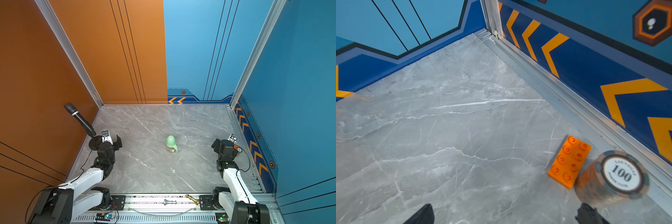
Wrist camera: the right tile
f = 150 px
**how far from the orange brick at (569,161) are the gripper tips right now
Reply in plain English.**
The distance from the fingertips to the orange brick at (569,161) is 13 cm.

